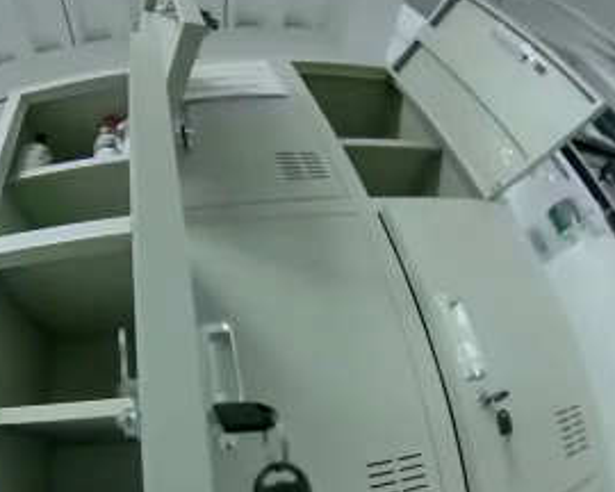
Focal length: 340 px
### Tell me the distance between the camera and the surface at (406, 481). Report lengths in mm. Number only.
328

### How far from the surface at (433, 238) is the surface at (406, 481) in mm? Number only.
337

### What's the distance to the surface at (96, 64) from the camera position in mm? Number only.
1387

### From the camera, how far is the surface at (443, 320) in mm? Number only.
459

